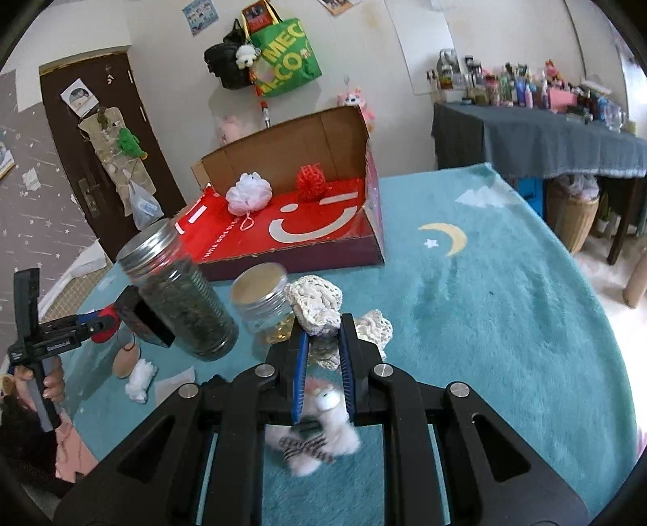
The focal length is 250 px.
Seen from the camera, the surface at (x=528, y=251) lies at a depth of 188 mm.
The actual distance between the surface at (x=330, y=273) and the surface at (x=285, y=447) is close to 175 mm.
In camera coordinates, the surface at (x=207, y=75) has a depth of 1118 mm.
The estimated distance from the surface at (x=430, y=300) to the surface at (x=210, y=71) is 1416 mm.
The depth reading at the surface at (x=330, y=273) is 260 mm.
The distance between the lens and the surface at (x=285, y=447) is 119 mm.
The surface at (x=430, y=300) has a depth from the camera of 193 mm.
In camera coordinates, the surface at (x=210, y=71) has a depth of 934 mm.
